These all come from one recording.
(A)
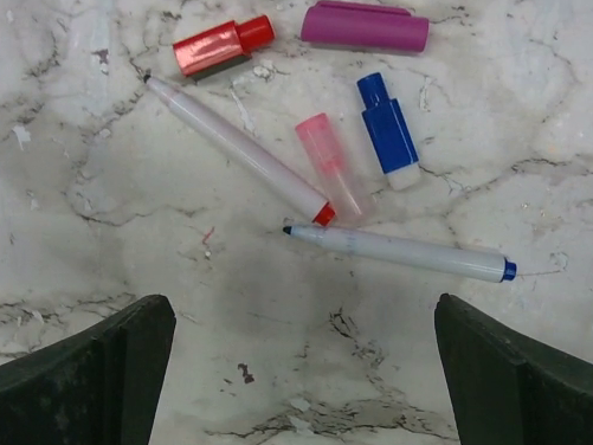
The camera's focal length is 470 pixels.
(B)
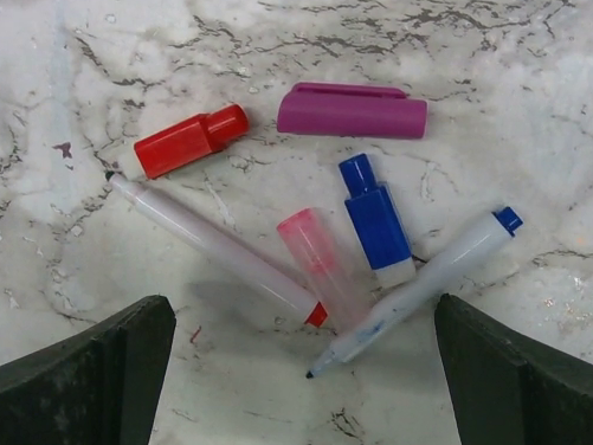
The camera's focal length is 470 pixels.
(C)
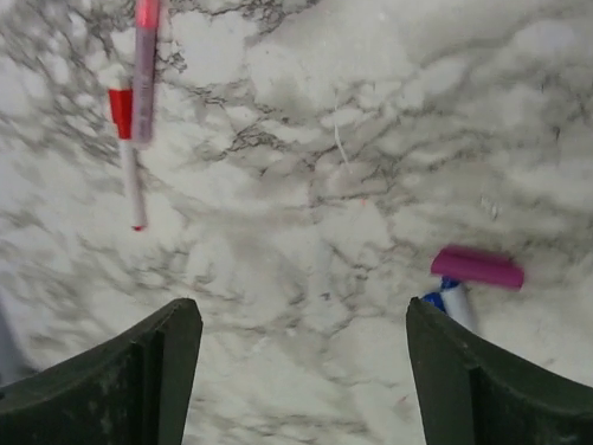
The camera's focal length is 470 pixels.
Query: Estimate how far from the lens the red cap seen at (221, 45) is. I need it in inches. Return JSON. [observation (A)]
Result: {"estimate_in": 6.4}
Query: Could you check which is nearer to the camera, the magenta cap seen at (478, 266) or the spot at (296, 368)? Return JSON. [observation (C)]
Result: {"estimate": "magenta cap seen at (478, 266)"}
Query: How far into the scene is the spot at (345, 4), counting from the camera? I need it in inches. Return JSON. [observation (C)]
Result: {"estimate_in": 8.5}
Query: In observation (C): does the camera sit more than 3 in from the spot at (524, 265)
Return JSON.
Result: {"estimate": true}
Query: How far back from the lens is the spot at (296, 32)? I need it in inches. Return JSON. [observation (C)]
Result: {"estimate_in": 9.3}
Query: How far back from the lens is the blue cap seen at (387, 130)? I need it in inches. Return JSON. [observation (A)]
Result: {"estimate_in": 6.3}
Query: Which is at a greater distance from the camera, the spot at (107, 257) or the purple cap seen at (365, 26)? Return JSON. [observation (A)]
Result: {"estimate": "spot at (107, 257)"}
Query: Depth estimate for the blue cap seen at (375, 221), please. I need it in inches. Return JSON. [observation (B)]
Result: {"estimate_in": 5.4}
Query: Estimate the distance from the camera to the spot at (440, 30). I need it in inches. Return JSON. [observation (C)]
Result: {"estimate_in": 7.7}
